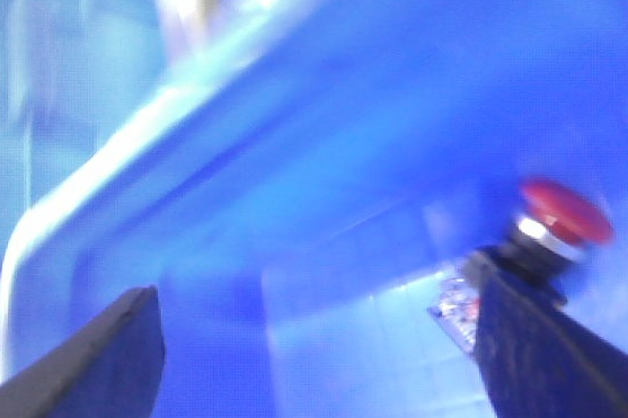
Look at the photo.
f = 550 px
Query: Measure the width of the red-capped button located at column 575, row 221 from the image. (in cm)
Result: 1.9 cm
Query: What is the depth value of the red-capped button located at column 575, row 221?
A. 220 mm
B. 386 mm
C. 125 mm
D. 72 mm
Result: A. 220 mm
